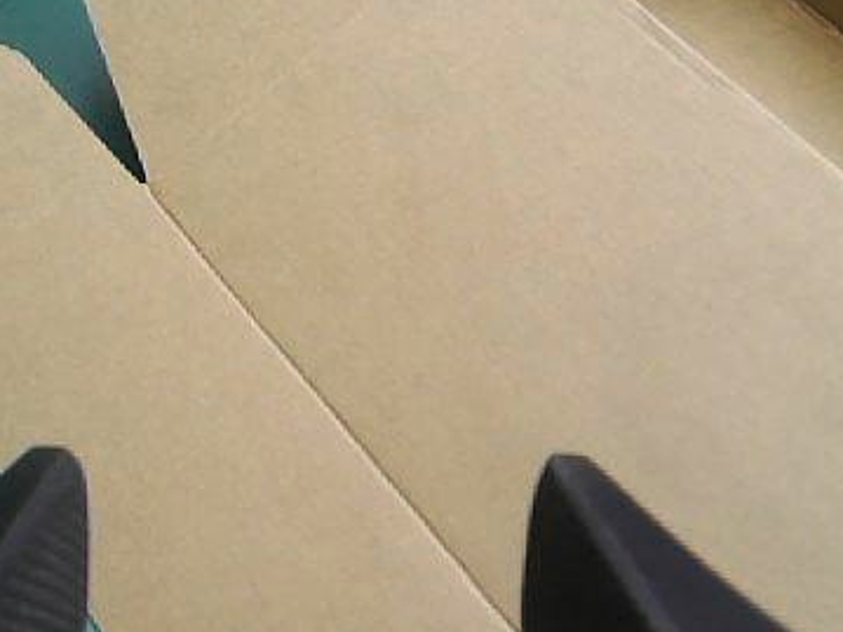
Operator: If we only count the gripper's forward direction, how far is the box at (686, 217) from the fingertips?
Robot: Approximately 10.3 inches.
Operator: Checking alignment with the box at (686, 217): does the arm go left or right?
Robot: Looks like right.
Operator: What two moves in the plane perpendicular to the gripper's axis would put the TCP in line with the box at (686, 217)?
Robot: You'd move 5.0 inches to the right and 2.4 inches down.
